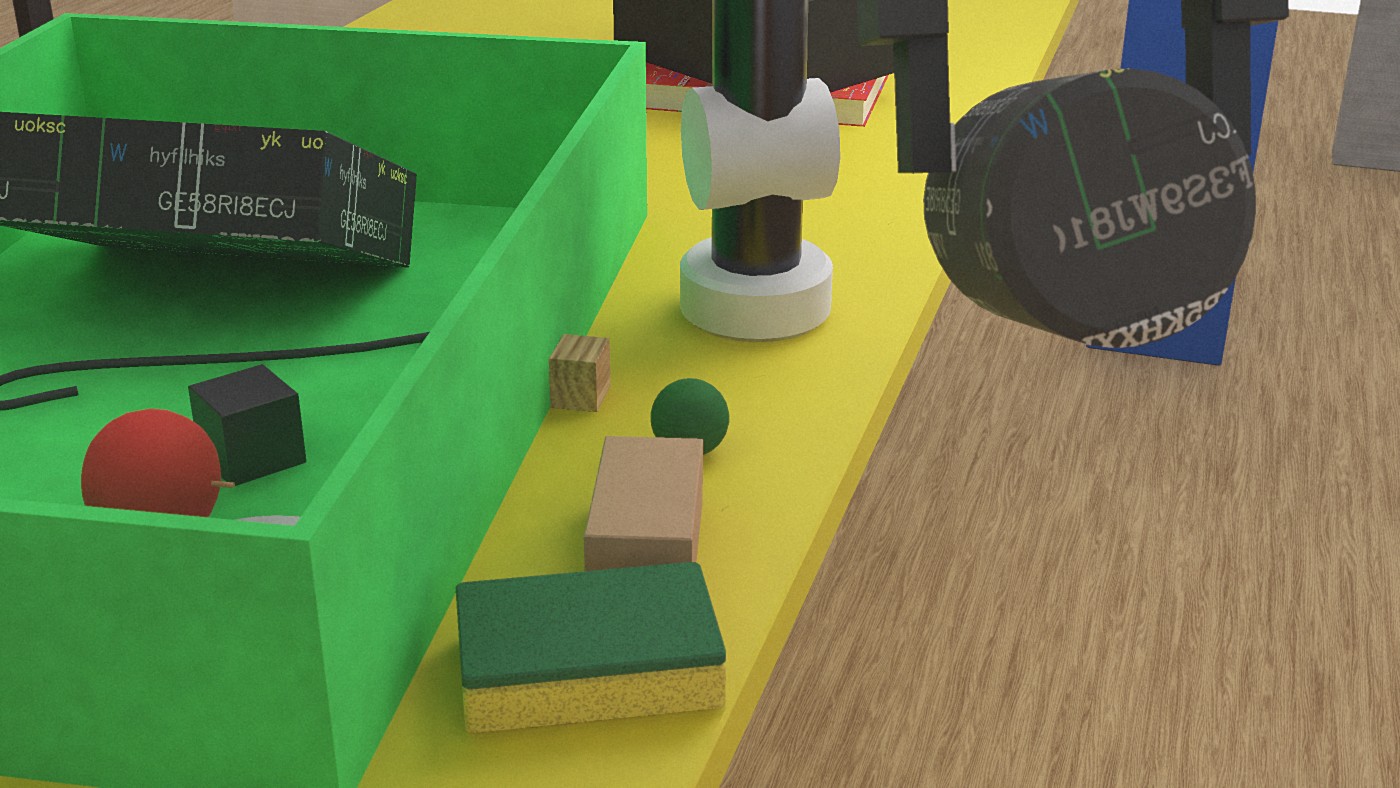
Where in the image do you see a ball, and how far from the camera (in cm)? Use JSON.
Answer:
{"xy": [691, 413], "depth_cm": 83.1}

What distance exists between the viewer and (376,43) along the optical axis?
1.11 metres

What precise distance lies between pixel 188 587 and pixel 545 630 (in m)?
0.15

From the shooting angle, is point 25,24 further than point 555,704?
Yes

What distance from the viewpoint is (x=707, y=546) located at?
30.82 inches

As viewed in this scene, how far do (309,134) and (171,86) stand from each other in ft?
0.98

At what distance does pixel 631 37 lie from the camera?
4.552 ft

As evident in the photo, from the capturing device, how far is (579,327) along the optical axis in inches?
37.77

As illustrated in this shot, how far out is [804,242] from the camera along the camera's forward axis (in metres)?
1.01

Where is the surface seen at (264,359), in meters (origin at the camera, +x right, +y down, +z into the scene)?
(-0.243, -0.019, 0.941)

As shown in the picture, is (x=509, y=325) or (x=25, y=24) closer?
(x=509, y=325)

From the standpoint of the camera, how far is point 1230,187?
538 mm

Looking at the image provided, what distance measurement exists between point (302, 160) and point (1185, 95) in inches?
20.46

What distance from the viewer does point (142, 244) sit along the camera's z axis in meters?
1.04

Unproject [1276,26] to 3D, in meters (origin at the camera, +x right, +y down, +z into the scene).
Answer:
(0.892, -0.569, 2.615)

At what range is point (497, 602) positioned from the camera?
69.3 centimetres

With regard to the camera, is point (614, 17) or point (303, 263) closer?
point (303, 263)

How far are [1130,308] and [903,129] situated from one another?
10.1cm

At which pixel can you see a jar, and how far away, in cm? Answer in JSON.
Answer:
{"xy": [1095, 206], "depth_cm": 53.4}
